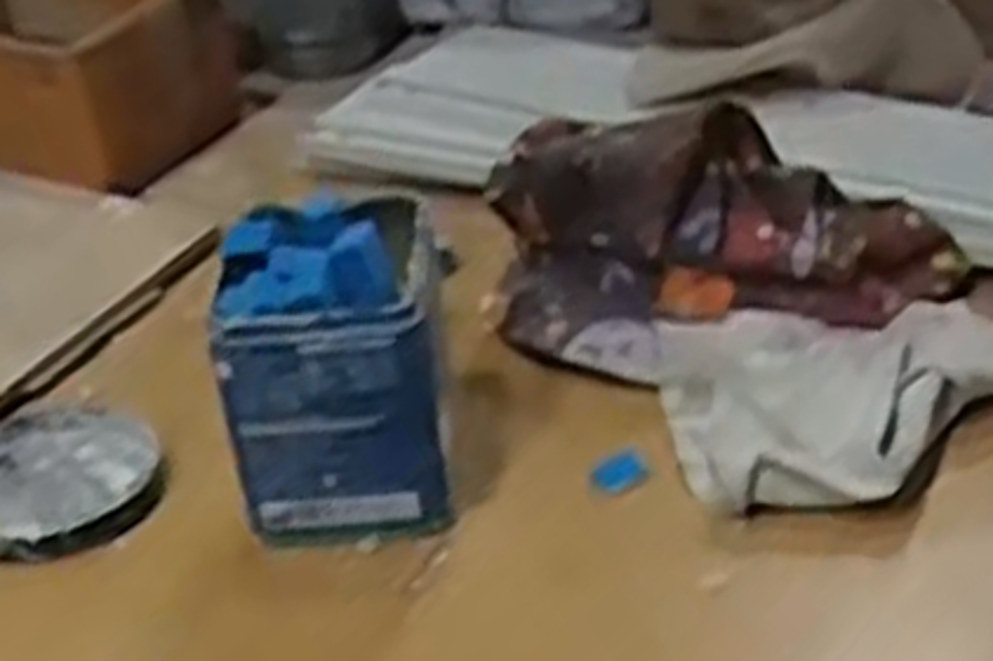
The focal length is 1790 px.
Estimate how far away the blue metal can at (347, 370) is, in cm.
76.6
